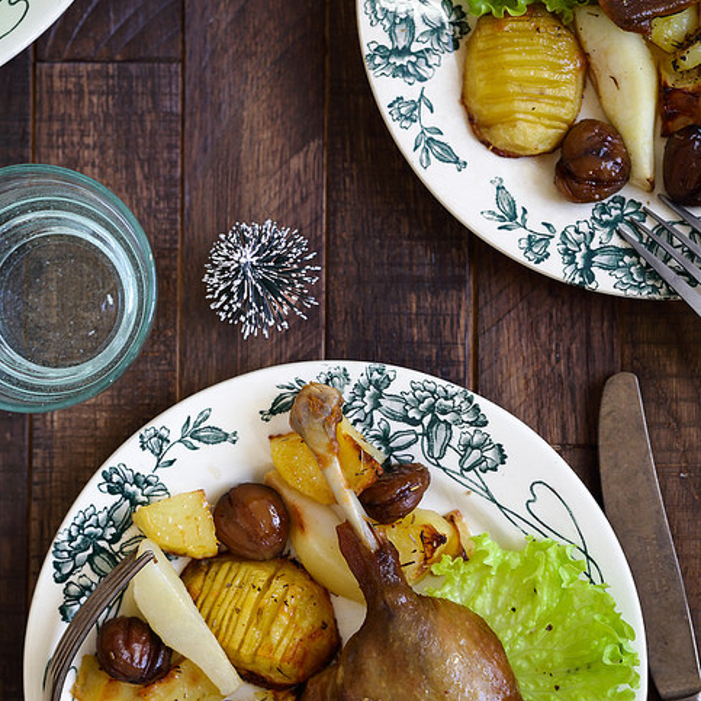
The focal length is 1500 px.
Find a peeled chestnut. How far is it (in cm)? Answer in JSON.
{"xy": [592, 161], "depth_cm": 61.1}
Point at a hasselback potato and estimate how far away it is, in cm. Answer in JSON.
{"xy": [266, 617], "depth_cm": 60.8}
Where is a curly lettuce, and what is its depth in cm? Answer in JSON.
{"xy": [552, 645], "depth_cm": 61.2}
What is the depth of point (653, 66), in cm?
62.5
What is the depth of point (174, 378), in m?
0.66
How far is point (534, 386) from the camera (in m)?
0.66
